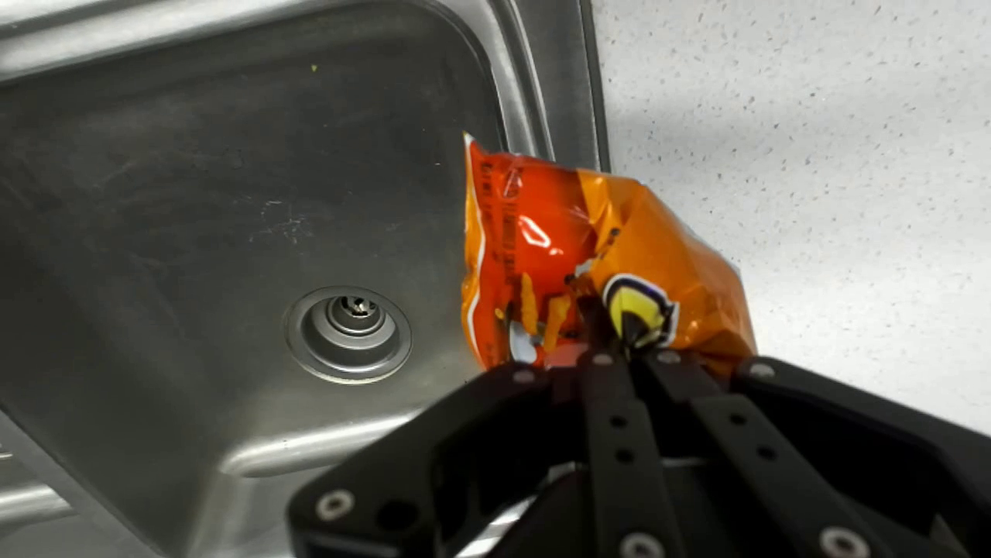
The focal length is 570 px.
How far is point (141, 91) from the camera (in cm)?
37.9
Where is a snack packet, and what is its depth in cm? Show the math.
Location: (603, 256)
Edge pixels: (464, 252), (721, 257)
Apparent size = sqrt((721 - 464)**2 + (257 - 252)**2) = 257 px
Real size ~ 7.1 cm
Depth = focal length * real size / apparent size = 570 * 7.1 / 257 = 15.7 cm
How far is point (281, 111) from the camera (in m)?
0.395
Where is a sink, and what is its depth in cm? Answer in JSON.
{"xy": [564, 86], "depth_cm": 27.1}
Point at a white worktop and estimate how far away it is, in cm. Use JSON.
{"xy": [836, 232], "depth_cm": 33.5}
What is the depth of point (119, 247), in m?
0.445
